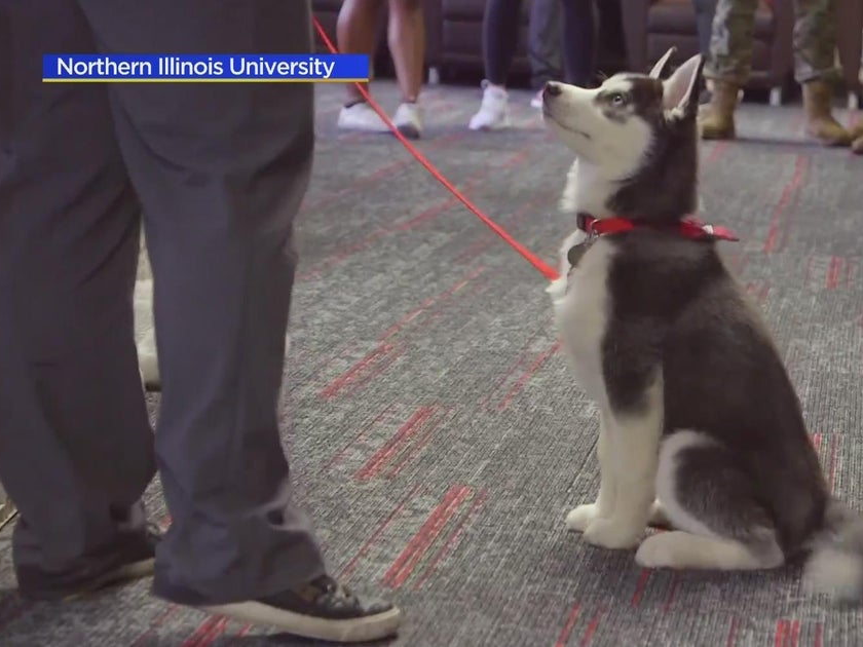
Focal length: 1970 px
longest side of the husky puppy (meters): 0.58
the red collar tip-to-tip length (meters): 0.19
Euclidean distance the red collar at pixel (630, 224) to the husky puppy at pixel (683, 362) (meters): 0.17
